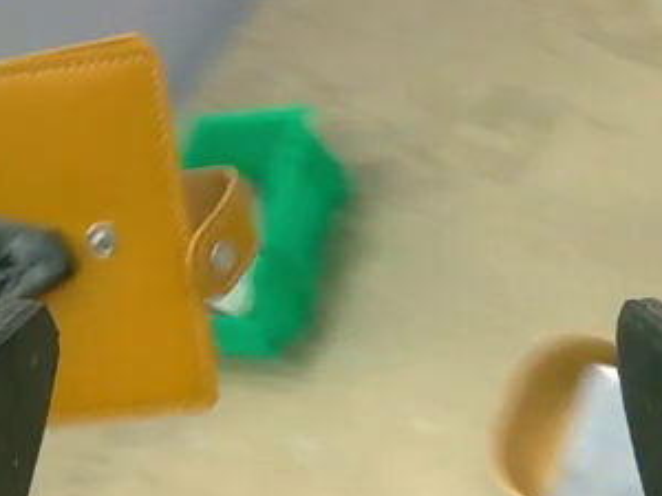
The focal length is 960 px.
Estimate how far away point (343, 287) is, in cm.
69.1
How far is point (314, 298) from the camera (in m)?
0.698
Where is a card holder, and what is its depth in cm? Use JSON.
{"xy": [43, 137], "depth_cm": 25.7}
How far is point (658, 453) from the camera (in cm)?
13.1
